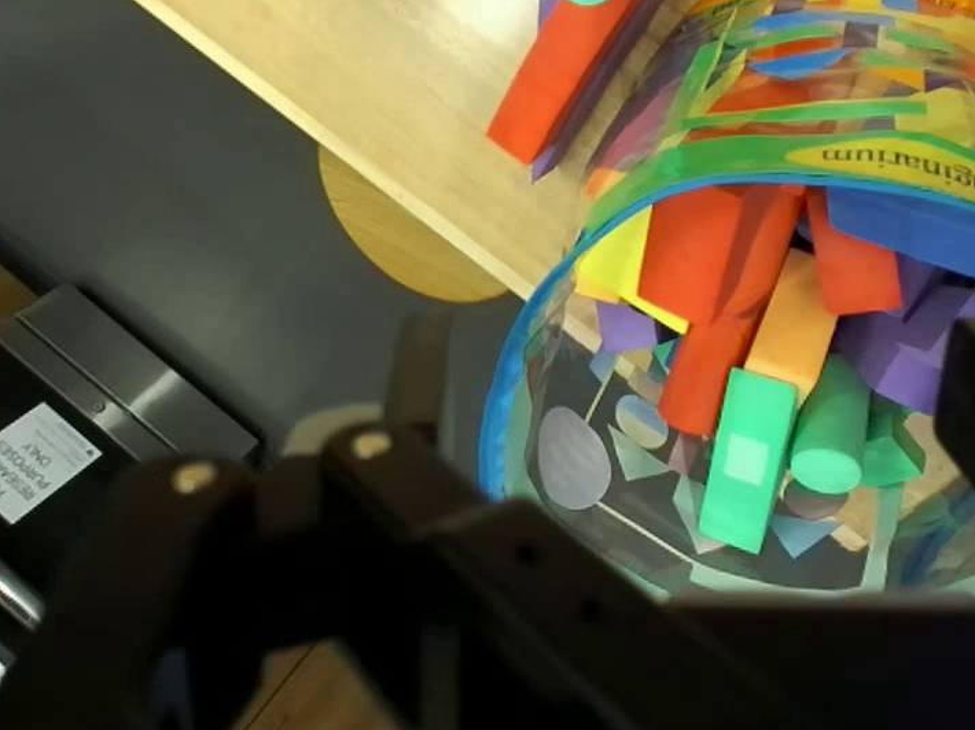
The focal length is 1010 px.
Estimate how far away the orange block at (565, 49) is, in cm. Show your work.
Real size ≈ 4.0 cm
Opposite edges: (539, 32), (594, 69)
Size in pixels = sqrt((594 - 539)^2 + (69 - 32)^2) = 66 px
Depth = focal length * real size / size in pixels = 1010 * 4.0 / 66 = 61.2 cm
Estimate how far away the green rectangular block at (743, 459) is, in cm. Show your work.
Real size ≈ 3.9 cm
Opposite edges: (712, 453), (782, 468)
Size in pixels = sqrt((782 - 712)^2 + (468 - 453)^2) = 72 px
Depth = focal length * real size / size in pixels = 1010 * 3.9 / 72 = 54.7 cm
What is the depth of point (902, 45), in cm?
45.9
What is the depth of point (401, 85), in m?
0.780
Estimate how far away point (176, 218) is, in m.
2.531
